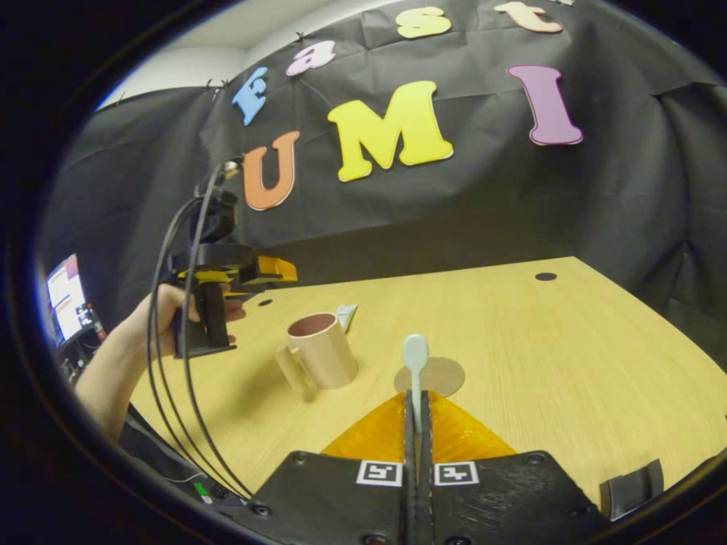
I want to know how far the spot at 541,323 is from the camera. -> 0.323 meters.
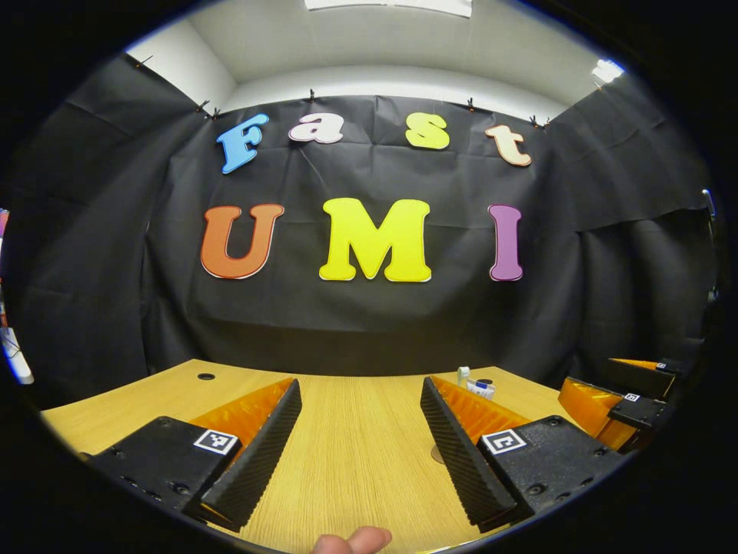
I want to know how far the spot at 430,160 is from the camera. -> 0.568 meters.
